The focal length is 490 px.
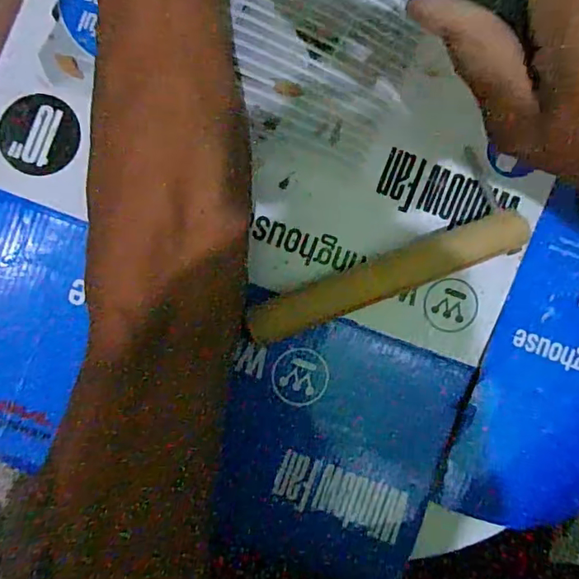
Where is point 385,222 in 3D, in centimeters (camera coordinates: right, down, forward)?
(6.1, -4.2, 31.1)

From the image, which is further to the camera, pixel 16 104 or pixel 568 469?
pixel 568 469

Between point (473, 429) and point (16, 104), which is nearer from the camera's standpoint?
point (16, 104)

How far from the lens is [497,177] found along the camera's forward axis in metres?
0.31

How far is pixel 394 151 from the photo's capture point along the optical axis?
30.7 cm

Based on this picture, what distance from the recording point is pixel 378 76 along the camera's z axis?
0.30 meters

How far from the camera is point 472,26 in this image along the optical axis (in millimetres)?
176

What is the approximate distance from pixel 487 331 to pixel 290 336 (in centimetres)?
12.5

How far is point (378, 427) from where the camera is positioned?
31.8 centimetres

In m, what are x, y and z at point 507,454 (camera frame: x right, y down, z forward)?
(0.141, 0.107, 0.320)

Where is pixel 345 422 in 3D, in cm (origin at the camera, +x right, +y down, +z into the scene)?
(3.6, 8.5, 31.6)

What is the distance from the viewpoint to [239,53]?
29.4cm

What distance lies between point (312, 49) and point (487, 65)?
145 millimetres

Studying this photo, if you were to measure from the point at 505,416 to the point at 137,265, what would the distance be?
0.25m

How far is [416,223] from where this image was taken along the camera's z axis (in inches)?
12.30

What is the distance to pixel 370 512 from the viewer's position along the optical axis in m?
0.31

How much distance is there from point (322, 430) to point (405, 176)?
169mm

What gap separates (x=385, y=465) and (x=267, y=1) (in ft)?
0.97

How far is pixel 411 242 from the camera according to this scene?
313 millimetres

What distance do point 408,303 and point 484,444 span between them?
0.339ft
